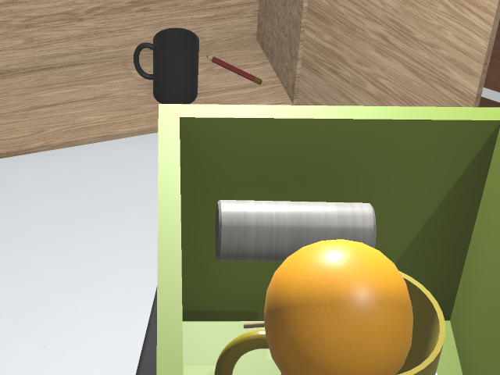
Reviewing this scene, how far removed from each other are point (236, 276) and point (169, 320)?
196 millimetres

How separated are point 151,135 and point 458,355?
4.374ft

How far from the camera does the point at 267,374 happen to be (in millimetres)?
717

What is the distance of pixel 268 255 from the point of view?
62.4 cm

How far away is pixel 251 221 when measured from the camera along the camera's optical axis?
61.8 cm

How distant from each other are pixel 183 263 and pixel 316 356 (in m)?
0.20

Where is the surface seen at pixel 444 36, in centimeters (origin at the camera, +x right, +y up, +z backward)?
(28.9, 22.4, -173.4)

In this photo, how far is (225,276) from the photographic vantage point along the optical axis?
2.357 ft

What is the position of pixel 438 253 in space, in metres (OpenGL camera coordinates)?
(0.115, -0.040, -0.715)

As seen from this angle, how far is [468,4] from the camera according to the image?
1.67 metres

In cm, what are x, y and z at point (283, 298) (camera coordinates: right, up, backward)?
(1.5, -5.1, -53.7)

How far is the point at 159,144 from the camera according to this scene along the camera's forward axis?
2.014 feet

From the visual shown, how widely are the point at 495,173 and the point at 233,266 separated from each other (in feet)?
0.55

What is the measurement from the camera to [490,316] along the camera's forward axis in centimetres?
66.6

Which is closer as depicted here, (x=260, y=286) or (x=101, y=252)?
(x=260, y=286)

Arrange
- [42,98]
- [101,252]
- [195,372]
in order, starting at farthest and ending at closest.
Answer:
[42,98] > [101,252] > [195,372]

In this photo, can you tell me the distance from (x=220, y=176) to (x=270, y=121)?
0.05 metres

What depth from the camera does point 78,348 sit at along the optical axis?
1665mm

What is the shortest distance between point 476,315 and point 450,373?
0.166 feet

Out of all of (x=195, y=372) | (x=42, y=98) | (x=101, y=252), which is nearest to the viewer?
(x=195, y=372)

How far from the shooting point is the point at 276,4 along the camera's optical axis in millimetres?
2075

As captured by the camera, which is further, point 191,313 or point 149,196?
point 149,196
